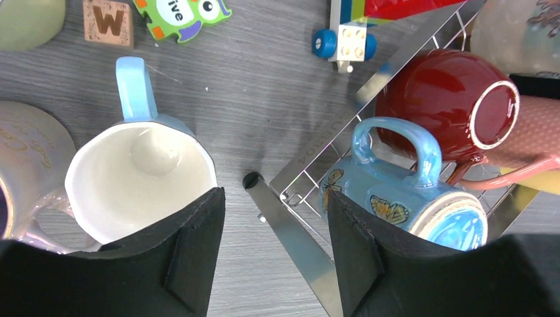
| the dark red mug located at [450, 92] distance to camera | 23.0 cm |
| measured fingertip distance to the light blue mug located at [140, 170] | 17.1 cm |
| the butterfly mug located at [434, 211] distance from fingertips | 10.7 cm |
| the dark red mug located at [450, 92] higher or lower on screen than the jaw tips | higher |
